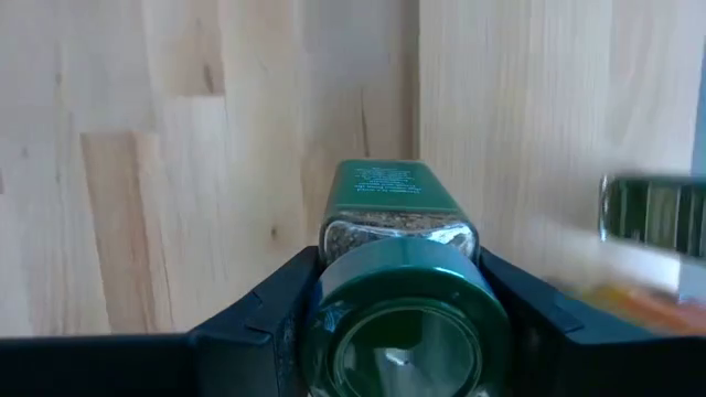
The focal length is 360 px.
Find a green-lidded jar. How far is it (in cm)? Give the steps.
Pixel: (391, 202)
Edges: (325, 212), (460, 210)
Apparent size = √((460 - 325)² + (212 - 210)²) = 135 px
Physical size ≈ 3.5 cm
Depth = focal length · physical size / apparent size = 360 · 3.5 / 135 = 9.3 cm
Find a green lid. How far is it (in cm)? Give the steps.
Pixel: (408, 330)
Edges: (312, 317), (505, 317)
Apparent size = 505 - 312 = 193 px
Physical size ≈ 3.8 cm
Depth = focal length · physical size / apparent size = 360 · 3.8 / 193 = 7.1 cm
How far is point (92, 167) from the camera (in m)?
0.218
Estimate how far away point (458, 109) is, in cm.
20.9
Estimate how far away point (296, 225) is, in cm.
24.6
